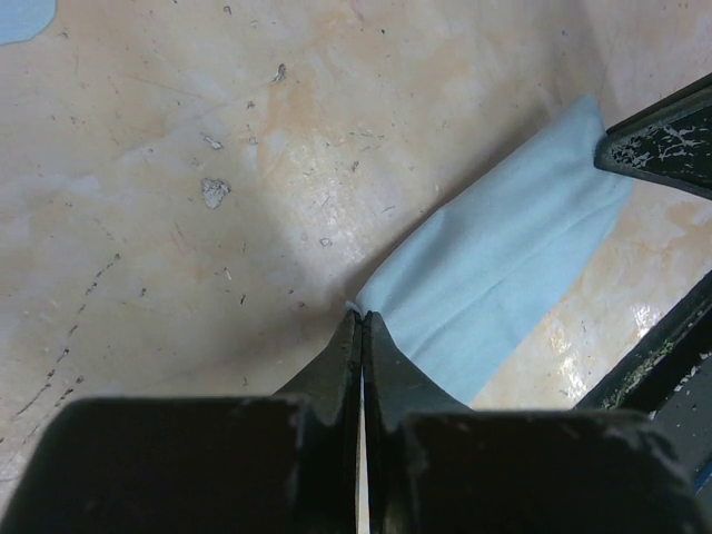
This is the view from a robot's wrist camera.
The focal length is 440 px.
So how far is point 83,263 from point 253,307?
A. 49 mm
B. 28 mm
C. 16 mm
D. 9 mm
A
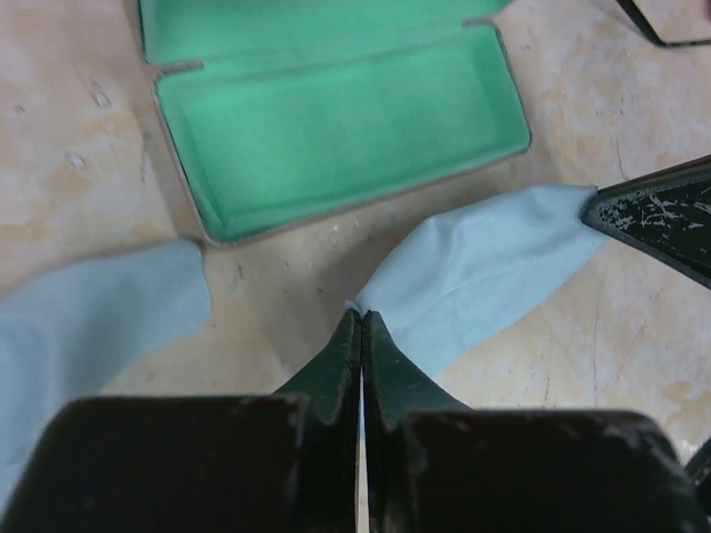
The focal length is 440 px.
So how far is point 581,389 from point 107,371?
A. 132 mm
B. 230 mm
B
